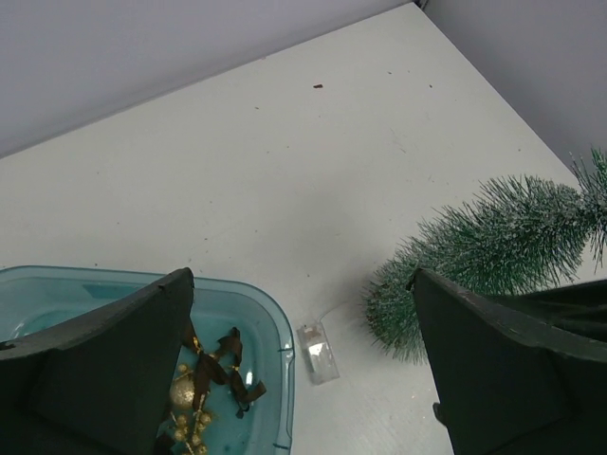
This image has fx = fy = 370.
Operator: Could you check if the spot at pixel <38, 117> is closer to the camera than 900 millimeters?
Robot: Yes
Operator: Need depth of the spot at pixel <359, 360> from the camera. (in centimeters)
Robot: Depth: 52.0 centimeters.
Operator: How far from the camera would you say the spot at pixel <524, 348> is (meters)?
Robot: About 0.073 meters.
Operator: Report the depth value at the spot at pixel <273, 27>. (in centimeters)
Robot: Depth: 65.8 centimeters.
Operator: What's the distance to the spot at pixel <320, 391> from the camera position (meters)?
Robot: Around 0.494 meters.
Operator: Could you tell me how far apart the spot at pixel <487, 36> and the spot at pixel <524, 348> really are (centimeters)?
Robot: They're about 90.5 centimeters apart.
